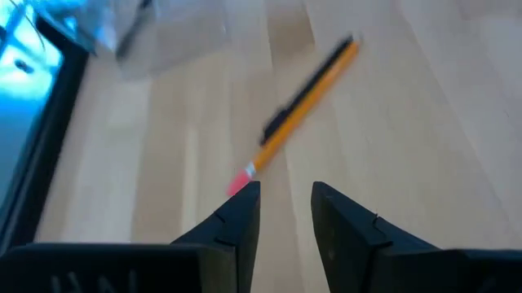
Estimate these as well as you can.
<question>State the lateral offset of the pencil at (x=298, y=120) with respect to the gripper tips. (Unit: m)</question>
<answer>I'd say 0.021 metres right.</answer>
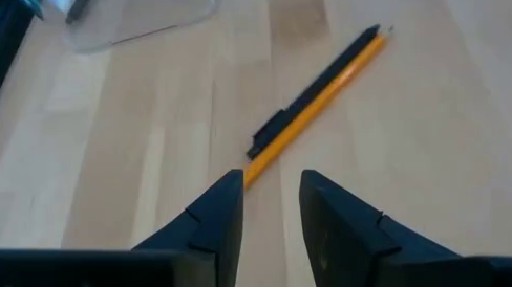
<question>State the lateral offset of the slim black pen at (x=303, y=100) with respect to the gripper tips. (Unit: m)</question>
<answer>I'd say 0.032 metres right.</answer>
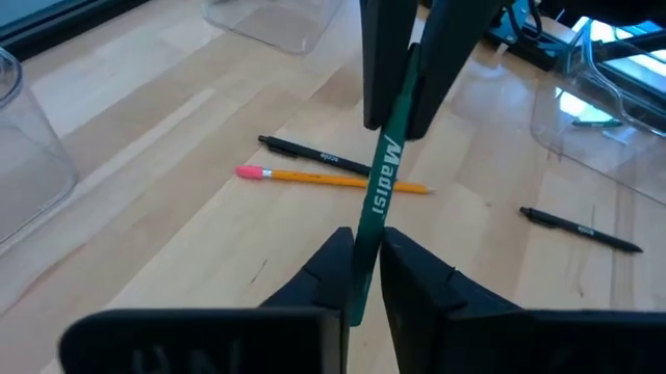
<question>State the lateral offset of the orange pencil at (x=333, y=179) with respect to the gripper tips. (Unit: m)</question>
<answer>I'd say 0.013 metres left.</answer>
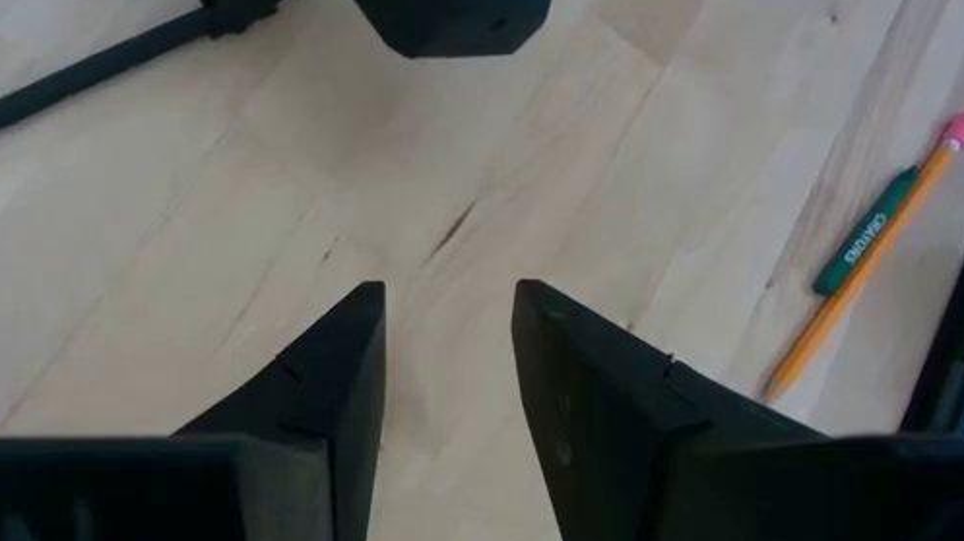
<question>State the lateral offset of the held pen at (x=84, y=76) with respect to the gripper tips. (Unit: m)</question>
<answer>I'd say 0.127 metres left.</answer>
